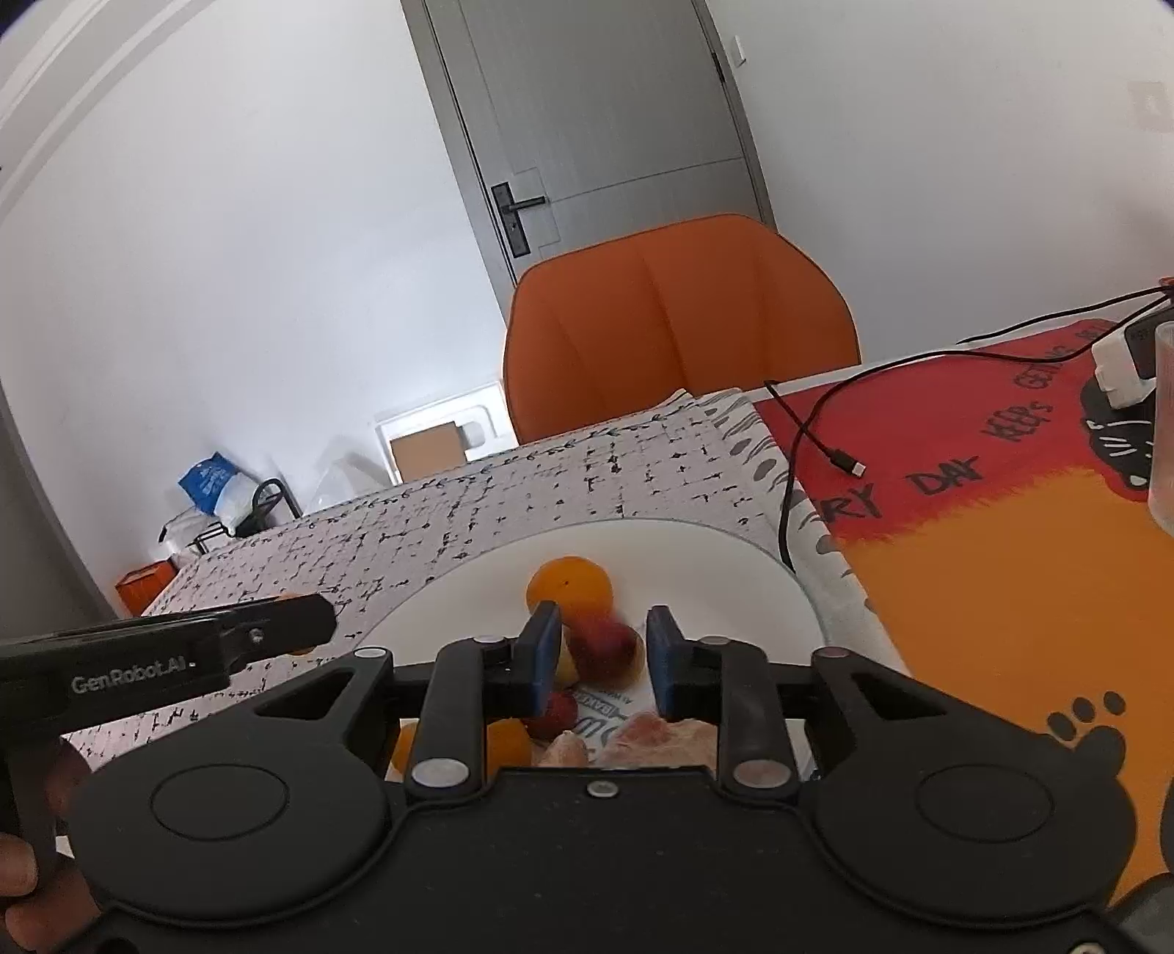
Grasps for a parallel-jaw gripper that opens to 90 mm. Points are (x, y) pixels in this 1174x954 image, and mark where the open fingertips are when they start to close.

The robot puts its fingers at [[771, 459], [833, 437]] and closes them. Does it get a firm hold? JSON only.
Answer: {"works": false, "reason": "blocked"}

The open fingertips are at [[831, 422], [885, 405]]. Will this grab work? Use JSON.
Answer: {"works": false, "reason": "misses"}

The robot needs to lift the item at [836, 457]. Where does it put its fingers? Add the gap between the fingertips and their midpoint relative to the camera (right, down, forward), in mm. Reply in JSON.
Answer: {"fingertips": [[762, 440], [820, 420]], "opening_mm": 49, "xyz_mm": [137, -40, 380]}

